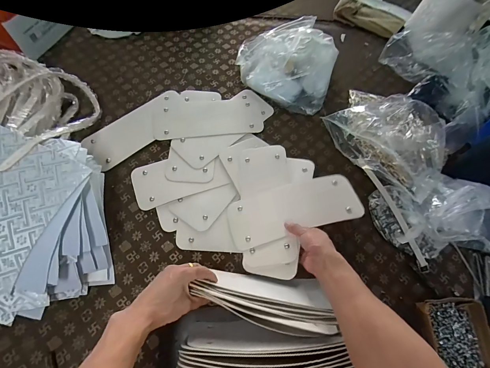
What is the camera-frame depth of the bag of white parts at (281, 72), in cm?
81.7
